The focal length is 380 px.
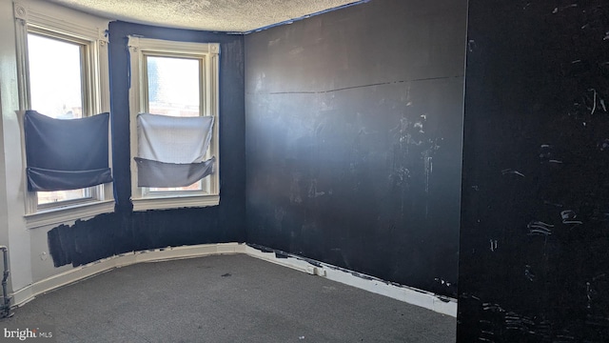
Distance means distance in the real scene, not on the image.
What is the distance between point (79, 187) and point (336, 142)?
2554mm

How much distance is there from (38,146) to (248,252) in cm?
246

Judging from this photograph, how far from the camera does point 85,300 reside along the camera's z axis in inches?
131

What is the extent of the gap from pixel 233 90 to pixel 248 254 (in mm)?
2016

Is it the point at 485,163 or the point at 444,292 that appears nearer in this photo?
the point at 485,163

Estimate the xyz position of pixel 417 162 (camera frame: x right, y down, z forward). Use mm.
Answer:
(933, -75, 3156)

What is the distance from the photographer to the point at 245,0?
334 centimetres

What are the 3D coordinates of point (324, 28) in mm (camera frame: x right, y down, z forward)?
(194, -1422, 3787)

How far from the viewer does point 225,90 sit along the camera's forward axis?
459 cm

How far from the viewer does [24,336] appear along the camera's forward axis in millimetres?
2723

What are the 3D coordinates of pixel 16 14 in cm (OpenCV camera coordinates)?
(-233, -127, 309)

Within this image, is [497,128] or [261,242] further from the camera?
[261,242]

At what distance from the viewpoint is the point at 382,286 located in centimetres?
348

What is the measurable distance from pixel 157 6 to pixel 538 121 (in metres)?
3.49

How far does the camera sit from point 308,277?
394 cm

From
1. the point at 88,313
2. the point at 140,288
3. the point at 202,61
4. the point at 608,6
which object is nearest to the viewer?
the point at 608,6

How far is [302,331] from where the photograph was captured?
2844mm

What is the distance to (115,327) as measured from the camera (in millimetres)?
2861

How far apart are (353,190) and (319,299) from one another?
1048mm

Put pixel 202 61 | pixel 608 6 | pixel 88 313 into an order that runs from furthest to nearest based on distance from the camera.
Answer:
pixel 202 61 → pixel 88 313 → pixel 608 6

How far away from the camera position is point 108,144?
4.05 metres

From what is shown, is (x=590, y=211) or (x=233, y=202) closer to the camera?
(x=590, y=211)

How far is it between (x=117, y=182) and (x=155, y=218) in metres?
0.59
